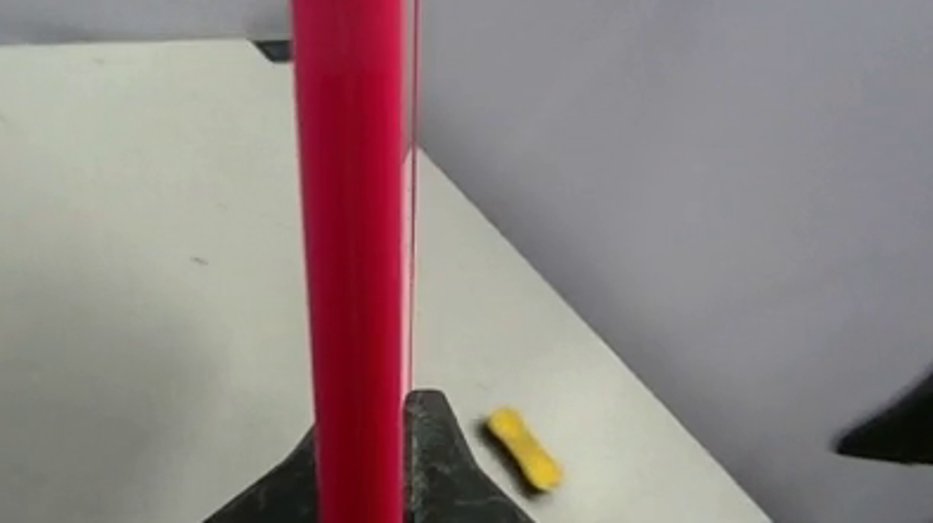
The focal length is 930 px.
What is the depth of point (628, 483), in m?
0.796
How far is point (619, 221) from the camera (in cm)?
96.7
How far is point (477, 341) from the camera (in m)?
0.802
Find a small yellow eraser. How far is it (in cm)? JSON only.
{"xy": [505, 424], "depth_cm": 71.6}
